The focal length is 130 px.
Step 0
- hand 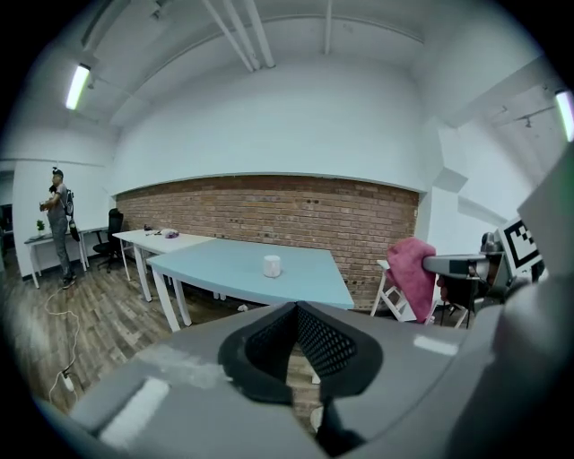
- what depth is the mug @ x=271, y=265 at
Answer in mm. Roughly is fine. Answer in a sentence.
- The estimated depth of the mug @ x=271, y=265 from the camera is 625 millimeters.
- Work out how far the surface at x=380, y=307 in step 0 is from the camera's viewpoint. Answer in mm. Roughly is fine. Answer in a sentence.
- The surface at x=380, y=307 in step 0 sits 1244 millimeters from the camera.
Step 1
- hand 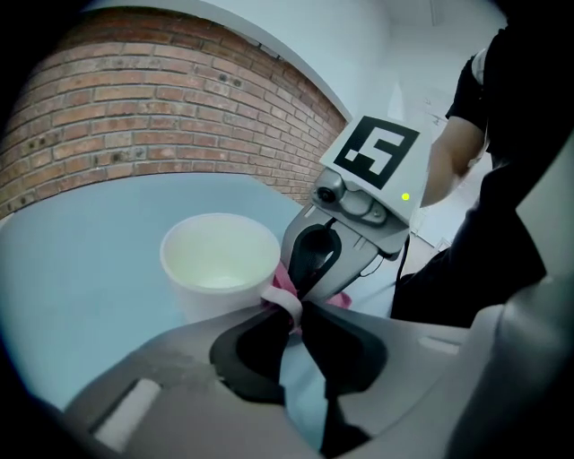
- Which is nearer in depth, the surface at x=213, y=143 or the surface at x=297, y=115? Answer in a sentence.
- Between the surface at x=213, y=143 and the surface at x=297, y=115, the one closer to the camera is the surface at x=213, y=143.
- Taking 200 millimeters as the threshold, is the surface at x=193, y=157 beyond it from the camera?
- Yes
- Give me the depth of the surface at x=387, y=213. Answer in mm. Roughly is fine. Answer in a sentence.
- From the lens, the surface at x=387, y=213 is about 91 millimeters away.
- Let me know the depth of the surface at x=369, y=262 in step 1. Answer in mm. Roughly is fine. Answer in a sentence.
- The camera sees the surface at x=369, y=262 in step 1 at a depth of 98 millimeters.
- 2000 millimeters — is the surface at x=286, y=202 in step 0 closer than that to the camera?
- Yes
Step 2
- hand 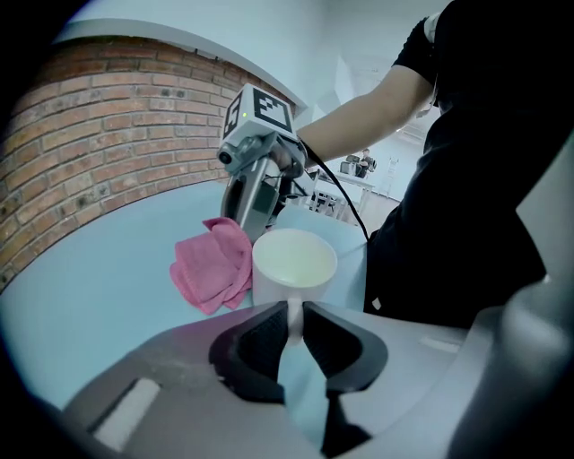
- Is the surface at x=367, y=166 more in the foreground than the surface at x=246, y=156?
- No
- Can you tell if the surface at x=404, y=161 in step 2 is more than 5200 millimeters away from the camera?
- No
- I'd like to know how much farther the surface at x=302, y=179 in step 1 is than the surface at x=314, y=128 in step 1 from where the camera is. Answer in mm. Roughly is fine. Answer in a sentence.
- From the camera, the surface at x=302, y=179 in step 1 is more distant than the surface at x=314, y=128 in step 1 by 243 millimeters.
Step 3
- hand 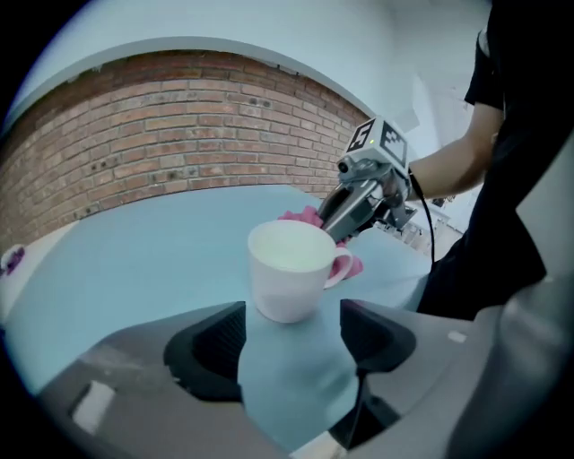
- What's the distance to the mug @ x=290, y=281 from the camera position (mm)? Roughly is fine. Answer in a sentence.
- The z-distance from the camera to the mug @ x=290, y=281 is 102 millimeters.
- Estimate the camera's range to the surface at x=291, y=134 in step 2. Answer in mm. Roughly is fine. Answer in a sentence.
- The distance between the lens and the surface at x=291, y=134 in step 2 is 144 millimeters.
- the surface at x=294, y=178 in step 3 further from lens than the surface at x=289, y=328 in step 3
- Yes
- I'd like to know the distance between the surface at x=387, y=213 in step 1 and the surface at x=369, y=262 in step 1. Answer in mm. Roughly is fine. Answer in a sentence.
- The Euclidean distance from the surface at x=387, y=213 in step 1 to the surface at x=369, y=262 in step 1 measures 41 millimeters.
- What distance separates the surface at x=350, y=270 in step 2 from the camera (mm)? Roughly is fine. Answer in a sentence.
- Looking through the camera, the surface at x=350, y=270 in step 2 is about 248 millimeters away.
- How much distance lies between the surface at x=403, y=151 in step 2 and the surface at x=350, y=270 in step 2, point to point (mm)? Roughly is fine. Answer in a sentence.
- Taking depth into account, the surface at x=403, y=151 in step 2 and the surface at x=350, y=270 in step 2 are 4123 millimeters apart.
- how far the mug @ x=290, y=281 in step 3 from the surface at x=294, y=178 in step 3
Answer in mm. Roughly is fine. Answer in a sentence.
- Going straight from the mug @ x=290, y=281 in step 3 to the surface at x=294, y=178 in step 3 covers 828 millimeters.
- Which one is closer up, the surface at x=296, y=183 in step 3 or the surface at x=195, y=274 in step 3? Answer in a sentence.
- Looking at the surface at x=296, y=183 in step 3 and the surface at x=195, y=274 in step 3, the camera sits closer to the surface at x=195, y=274 in step 3.
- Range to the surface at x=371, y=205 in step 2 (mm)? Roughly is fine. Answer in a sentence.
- The surface at x=371, y=205 in step 2 has a depth from the camera of 2906 millimeters.
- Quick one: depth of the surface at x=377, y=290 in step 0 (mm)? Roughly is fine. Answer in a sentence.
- Measured from the camera, the surface at x=377, y=290 in step 0 is 1210 millimeters away.
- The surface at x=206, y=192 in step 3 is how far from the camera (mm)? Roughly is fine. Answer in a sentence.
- The estimated depth of the surface at x=206, y=192 in step 3 from the camera is 538 millimeters.
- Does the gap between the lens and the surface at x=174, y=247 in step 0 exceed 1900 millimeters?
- No
